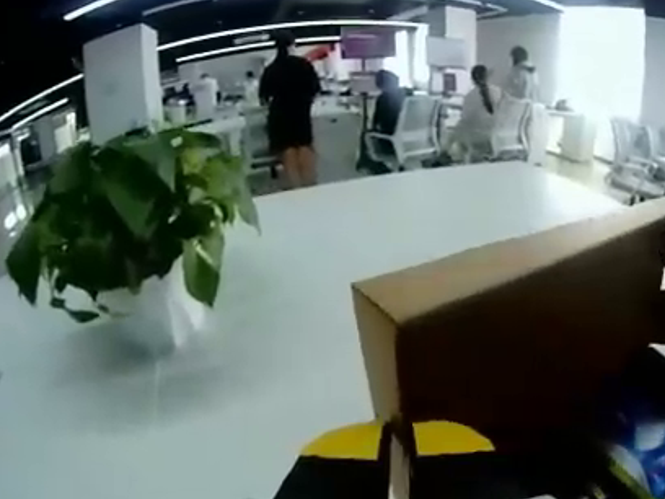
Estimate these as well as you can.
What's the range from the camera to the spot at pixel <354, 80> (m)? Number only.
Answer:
3.07
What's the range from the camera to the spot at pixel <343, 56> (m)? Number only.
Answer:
2.90
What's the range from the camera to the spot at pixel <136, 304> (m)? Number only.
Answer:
0.38
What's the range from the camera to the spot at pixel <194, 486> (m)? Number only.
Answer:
0.27
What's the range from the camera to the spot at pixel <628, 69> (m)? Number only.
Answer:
3.01
